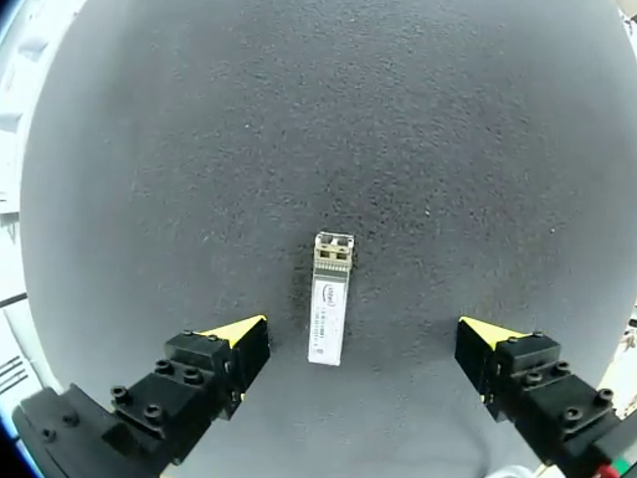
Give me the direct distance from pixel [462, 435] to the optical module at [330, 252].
12.2 centimeters
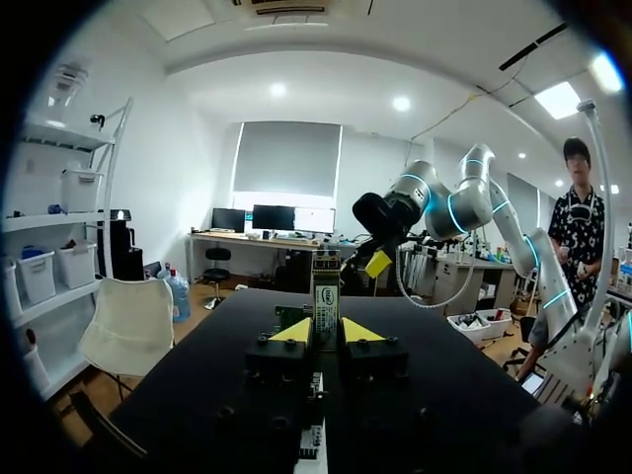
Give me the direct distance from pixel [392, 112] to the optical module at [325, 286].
298.5 centimeters
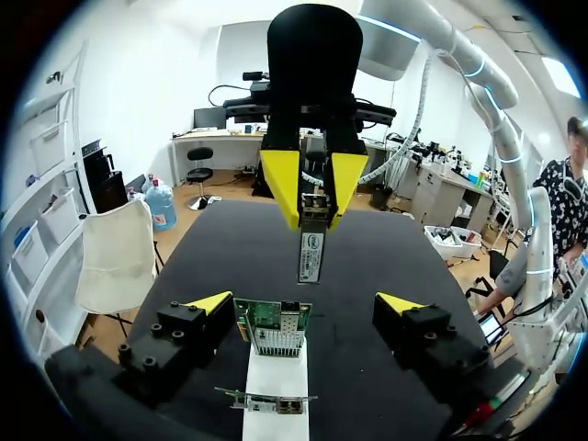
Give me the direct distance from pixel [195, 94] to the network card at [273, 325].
345.8 centimeters
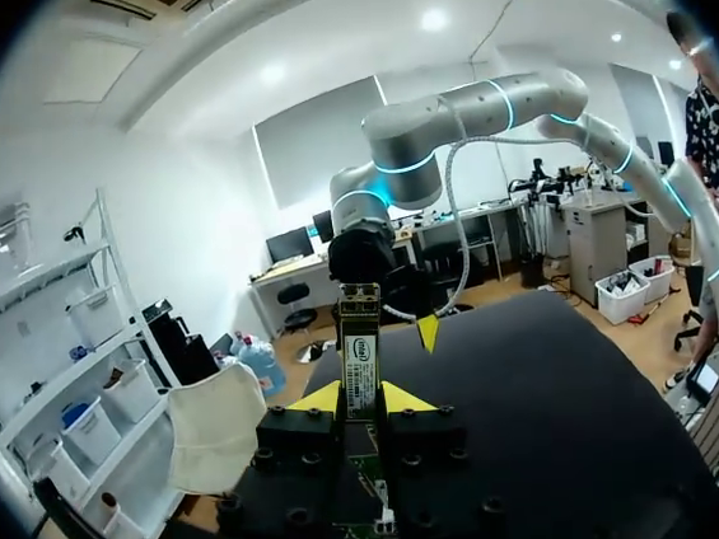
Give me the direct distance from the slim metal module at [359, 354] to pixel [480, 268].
283.7 centimeters
